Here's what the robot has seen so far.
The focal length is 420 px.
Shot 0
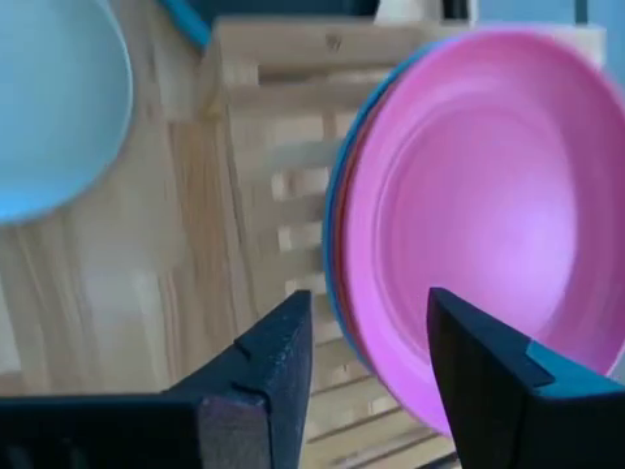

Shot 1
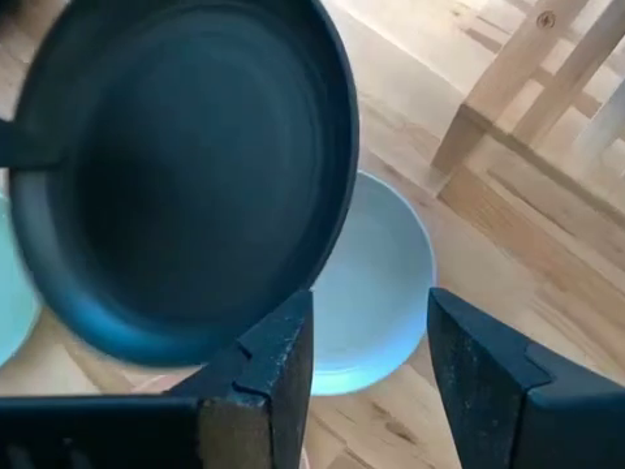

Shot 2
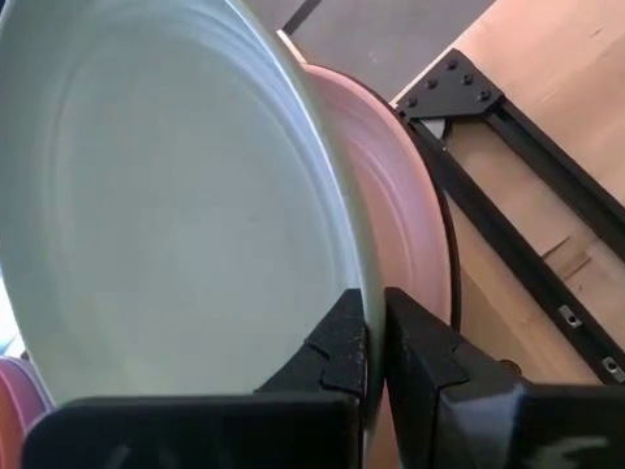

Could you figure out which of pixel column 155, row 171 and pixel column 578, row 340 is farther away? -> Pixel column 578, row 340
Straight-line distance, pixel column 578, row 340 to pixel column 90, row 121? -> 11.5 in
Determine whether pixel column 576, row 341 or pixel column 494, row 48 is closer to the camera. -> Pixel column 576, row 341
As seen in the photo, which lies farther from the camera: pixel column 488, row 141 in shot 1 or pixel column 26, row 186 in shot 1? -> Pixel column 488, row 141 in shot 1
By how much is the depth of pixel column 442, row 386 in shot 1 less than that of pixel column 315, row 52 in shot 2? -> 60.3 in
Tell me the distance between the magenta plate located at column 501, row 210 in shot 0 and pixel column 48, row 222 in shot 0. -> 12.4 in
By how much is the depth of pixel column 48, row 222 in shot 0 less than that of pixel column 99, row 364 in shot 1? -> 3.8 in
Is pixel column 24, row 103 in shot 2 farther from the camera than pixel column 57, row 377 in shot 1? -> No
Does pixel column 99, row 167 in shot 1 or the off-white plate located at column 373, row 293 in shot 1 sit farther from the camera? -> The off-white plate located at column 373, row 293 in shot 1
